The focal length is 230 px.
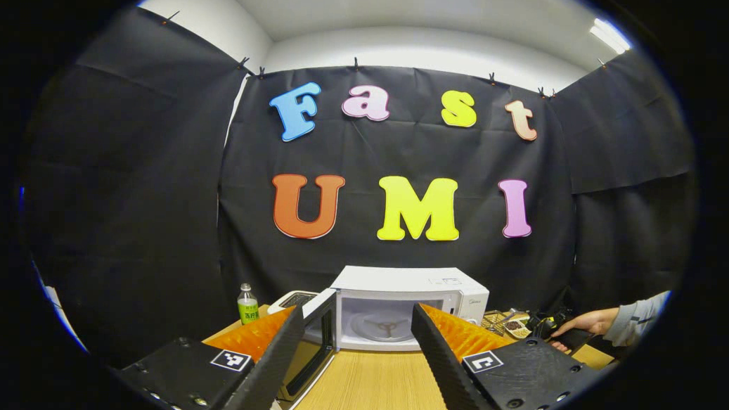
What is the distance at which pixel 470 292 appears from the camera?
17.35 inches

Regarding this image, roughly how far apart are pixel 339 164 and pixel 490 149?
67.2cm

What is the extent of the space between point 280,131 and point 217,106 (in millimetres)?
371

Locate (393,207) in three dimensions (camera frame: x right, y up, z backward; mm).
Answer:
(113, -9, -870)

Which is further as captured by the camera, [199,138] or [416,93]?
[416,93]

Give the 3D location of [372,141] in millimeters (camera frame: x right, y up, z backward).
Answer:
(35, 298, -896)

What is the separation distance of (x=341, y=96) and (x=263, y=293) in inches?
41.89

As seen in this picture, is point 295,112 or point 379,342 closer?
point 379,342

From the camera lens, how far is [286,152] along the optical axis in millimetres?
903

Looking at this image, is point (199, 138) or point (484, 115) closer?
point (199, 138)

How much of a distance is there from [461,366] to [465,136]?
101.5cm

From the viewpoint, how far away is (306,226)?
86.1 centimetres

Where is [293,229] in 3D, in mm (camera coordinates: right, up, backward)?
(-283, -111, -859)

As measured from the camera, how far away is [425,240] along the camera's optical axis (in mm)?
840

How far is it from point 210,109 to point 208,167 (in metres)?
0.321

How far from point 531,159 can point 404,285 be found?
907mm

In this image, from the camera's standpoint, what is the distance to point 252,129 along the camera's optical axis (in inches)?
35.97

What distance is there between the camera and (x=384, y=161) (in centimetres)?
89.1

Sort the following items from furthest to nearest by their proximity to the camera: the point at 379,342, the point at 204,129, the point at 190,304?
the point at 204,129 → the point at 190,304 → the point at 379,342

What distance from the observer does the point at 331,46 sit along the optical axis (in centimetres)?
106.2

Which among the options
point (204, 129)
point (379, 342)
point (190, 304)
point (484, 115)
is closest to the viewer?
point (379, 342)

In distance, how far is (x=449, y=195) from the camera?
869mm

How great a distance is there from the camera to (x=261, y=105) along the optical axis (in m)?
0.928
